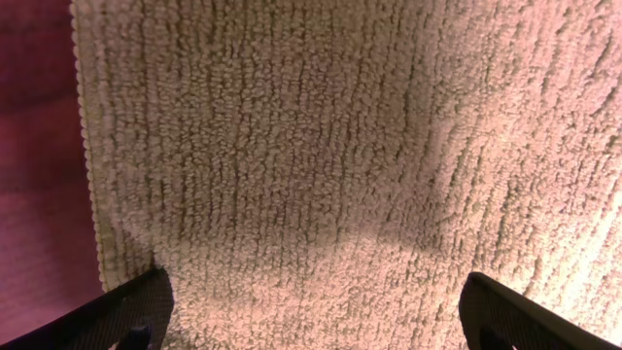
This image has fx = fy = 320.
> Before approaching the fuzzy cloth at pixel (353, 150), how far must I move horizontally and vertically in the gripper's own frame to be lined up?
To line the gripper up with the fuzzy cloth at pixel (353, 150) in its own frame, it should move 0.013m to the right and 0.039m up.
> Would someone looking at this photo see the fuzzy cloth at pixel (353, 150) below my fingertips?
No.
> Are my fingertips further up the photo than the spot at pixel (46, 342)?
Yes.
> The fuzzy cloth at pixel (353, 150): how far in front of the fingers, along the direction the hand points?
0.015m ahead.
